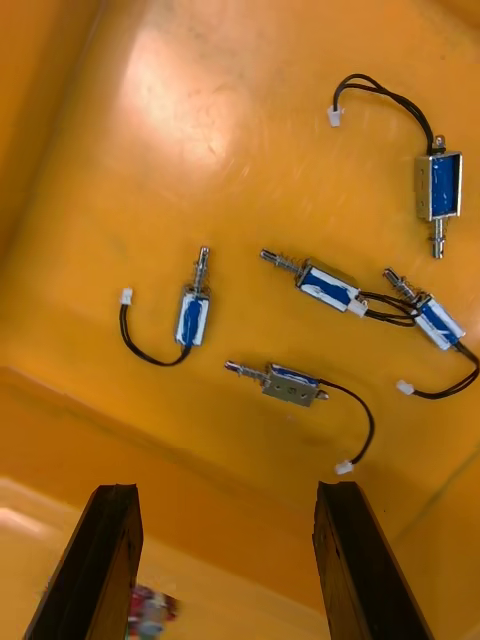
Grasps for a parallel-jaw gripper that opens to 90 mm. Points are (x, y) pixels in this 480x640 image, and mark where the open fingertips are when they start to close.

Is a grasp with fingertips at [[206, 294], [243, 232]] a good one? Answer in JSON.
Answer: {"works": false, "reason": "misses"}

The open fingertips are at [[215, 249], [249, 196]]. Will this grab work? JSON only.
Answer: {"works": false, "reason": "misses"}

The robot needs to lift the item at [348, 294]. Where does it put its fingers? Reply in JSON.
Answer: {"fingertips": [[296, 308], [334, 246]]}

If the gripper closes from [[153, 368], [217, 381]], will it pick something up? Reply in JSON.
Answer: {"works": false, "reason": "misses"}

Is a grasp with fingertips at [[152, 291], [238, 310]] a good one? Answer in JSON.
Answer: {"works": true}

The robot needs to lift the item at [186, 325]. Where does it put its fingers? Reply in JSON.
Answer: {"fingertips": [[162, 288], [231, 299]]}

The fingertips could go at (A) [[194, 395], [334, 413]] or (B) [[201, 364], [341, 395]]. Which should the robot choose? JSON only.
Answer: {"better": "B", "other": "slips"}

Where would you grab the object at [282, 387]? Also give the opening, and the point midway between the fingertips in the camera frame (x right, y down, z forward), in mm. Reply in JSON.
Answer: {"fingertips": [[262, 403], [284, 347]], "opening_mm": 38, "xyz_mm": [24, 38, 227]}

